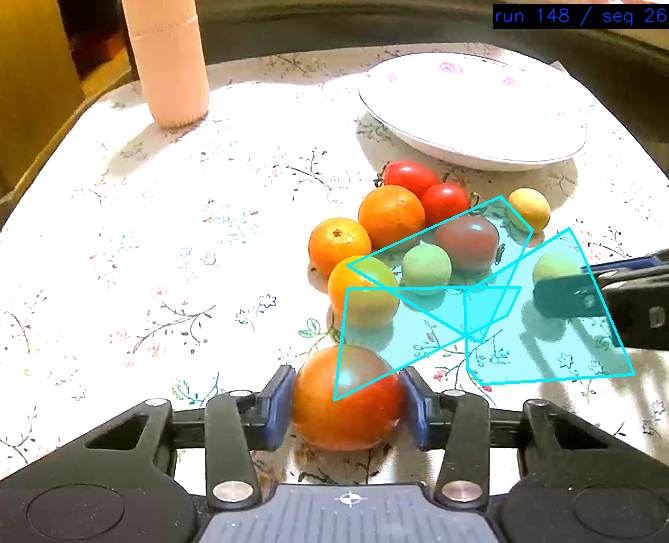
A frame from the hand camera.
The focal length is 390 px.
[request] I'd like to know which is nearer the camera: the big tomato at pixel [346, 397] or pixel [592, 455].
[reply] pixel [592, 455]
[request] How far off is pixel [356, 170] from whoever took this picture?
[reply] ~264 millimetres
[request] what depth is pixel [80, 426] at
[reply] ~151 millimetres
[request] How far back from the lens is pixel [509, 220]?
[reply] ~230 millimetres
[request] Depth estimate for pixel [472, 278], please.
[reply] ~203 millimetres
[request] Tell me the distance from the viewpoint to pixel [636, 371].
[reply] ~159 millimetres
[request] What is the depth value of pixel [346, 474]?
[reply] ~142 millimetres
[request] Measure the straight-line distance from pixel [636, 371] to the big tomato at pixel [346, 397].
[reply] ~164 millimetres
